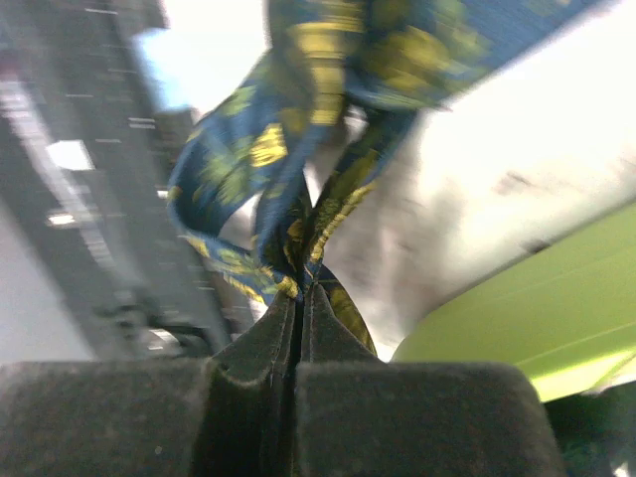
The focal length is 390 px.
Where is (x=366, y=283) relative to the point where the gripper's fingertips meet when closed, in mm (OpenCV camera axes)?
(28, 2, 44)

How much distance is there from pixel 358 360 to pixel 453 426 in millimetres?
47

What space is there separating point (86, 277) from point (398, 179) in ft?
0.68

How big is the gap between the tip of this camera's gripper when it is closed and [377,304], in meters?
0.06

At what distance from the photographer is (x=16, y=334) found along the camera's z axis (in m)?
0.32

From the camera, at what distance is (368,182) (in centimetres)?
13.0

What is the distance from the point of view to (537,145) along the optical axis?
136 millimetres

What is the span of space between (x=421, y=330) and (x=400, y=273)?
2.8 centimetres

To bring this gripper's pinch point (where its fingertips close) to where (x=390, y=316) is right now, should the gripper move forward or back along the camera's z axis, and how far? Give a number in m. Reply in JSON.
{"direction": "forward", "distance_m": 0.053}

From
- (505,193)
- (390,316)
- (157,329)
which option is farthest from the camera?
(157,329)

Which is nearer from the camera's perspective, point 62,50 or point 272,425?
point 272,425

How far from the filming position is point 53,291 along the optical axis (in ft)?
0.87

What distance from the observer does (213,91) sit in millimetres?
156

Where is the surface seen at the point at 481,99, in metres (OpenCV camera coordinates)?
(0.055, -0.048, 0.132)

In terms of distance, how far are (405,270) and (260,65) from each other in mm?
107

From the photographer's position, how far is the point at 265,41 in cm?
13.8

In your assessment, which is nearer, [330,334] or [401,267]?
[330,334]

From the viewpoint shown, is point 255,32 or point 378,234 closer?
point 255,32

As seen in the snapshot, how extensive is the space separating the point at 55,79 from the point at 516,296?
0.708 ft

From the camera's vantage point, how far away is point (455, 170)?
5.86 inches

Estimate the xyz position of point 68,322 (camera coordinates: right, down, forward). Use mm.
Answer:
(-186, 60, 284)

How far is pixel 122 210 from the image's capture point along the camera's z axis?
20.8cm

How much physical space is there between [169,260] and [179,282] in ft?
0.05

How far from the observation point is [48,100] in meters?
0.18

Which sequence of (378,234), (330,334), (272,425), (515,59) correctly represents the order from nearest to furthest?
(272,425), (330,334), (515,59), (378,234)

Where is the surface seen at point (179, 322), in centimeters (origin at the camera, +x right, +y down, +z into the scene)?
(-9.2, 5.3, 25.3)

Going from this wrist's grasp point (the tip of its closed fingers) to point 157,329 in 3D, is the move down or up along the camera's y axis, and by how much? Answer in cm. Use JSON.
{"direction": "down", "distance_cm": 4.1}
